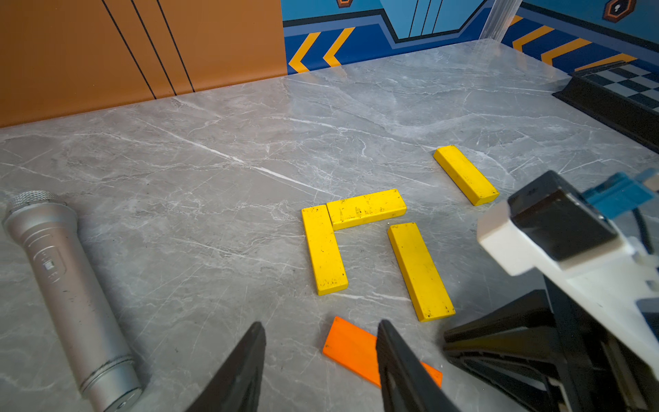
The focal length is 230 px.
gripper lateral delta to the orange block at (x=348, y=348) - 0.8 inches right.
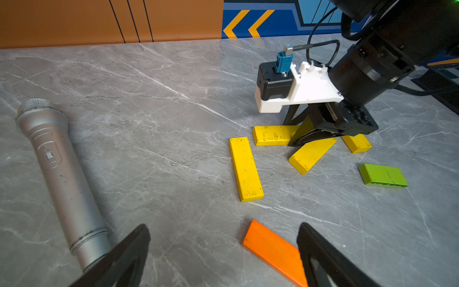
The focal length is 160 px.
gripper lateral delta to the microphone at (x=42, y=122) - 9.4 inches left.
